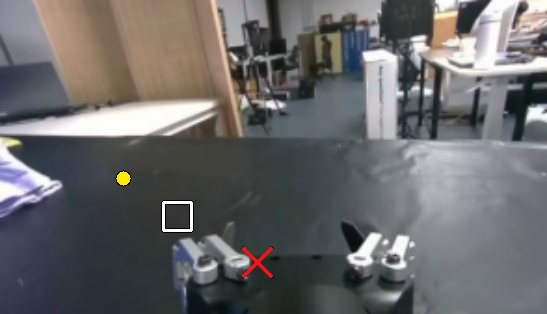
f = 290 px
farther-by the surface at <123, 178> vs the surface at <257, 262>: 38.5 cm
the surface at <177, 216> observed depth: 38.7 cm
